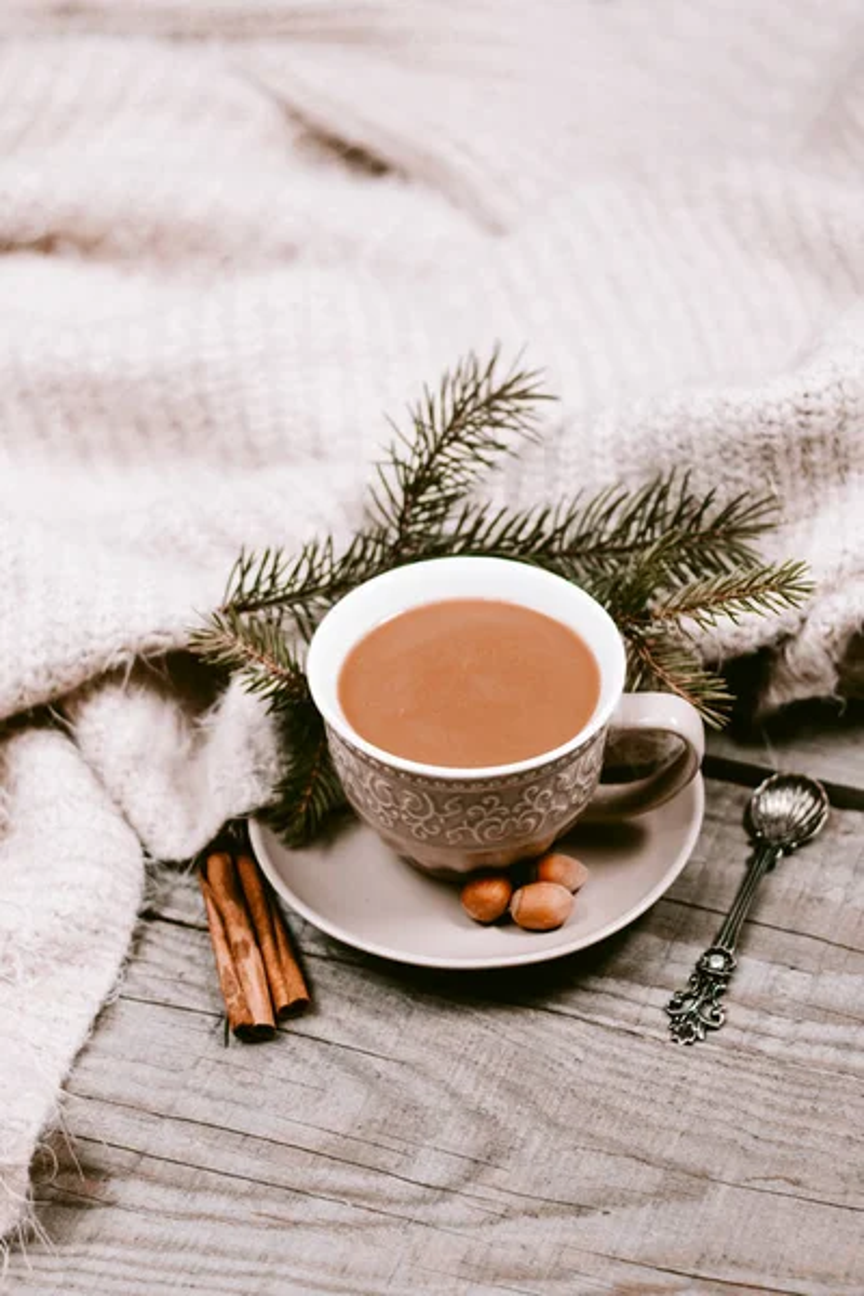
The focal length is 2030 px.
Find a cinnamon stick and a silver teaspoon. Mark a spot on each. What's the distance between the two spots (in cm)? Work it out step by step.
Cinnamon stick: pixel (240, 938), depth: about 66.4 cm
Silver teaspoon: pixel (772, 841), depth: about 69.1 cm
Gap across the image: about 18.0 cm
Depth gap = 69.1 - 66.4 = 2.7 cm
Total distance = sqrt(gap across the image^2 + depth gap^2) = sqrt(18.0^2 + 2.7^2) = 18.2 cm
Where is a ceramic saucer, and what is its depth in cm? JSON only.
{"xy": [437, 912], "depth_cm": 65.6}
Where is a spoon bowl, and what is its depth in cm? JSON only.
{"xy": [787, 811], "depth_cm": 70.0}
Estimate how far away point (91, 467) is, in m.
0.788
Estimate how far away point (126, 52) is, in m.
0.854
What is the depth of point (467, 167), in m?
0.860
